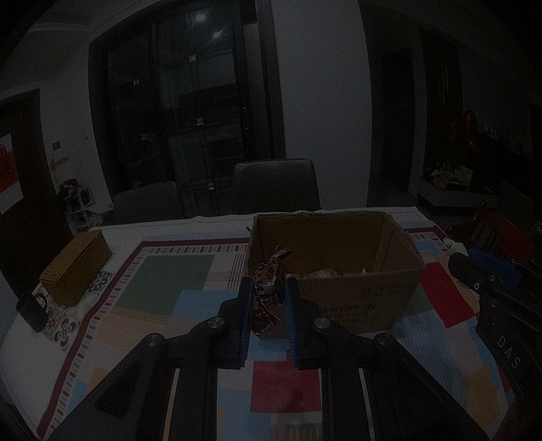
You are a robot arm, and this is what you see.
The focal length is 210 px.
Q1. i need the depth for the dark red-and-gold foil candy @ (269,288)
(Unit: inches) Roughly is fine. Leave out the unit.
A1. 4

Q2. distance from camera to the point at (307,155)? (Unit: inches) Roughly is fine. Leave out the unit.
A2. 50

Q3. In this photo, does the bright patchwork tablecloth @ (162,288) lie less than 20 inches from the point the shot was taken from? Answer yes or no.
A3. Yes

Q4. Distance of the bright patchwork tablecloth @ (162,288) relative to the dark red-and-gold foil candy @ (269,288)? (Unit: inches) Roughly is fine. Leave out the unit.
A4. 16

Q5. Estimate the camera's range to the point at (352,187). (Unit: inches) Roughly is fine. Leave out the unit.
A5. 54

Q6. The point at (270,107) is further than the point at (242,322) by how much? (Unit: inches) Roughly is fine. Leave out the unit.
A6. 41

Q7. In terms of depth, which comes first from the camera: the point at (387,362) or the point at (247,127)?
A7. point at (387,362)

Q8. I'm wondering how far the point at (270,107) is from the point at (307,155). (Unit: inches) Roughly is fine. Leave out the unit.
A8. 15

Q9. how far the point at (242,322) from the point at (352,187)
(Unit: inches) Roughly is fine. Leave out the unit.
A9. 57

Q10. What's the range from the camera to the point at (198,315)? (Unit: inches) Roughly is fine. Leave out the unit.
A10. 14

